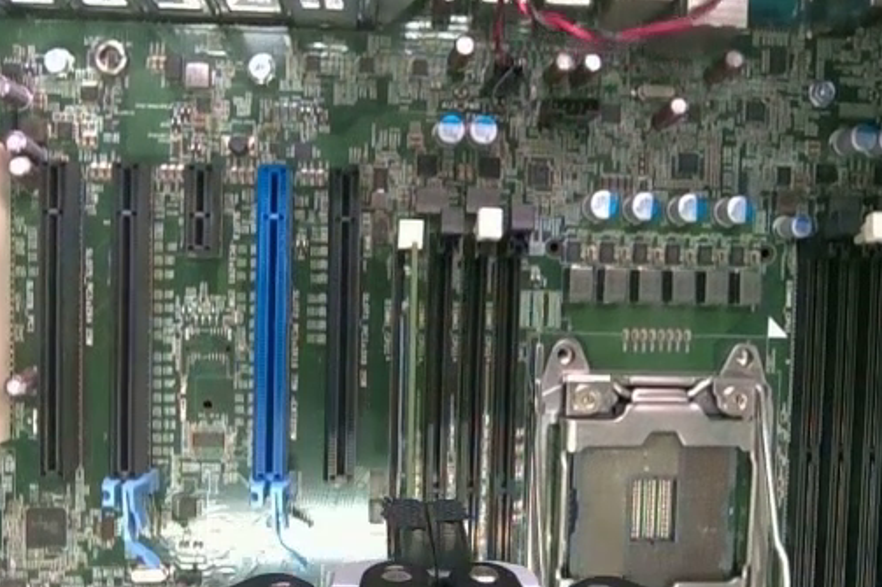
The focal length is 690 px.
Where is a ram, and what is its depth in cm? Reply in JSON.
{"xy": [409, 370], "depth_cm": 20.7}
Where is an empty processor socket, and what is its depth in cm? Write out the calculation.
Location: (653, 484)
Opposite edges: (534, 479), (767, 486)
Size in the image = √((767 - 534)² + (486 - 479)²) = 233 px
Real size ≈ 7.3 cm
Distance from the camera = focal length · real size / size in the image = 690 · 7.3 / 233 = 21.6 cm
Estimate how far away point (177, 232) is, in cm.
20.4
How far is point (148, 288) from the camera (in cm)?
20.2
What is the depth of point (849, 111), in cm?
21.3
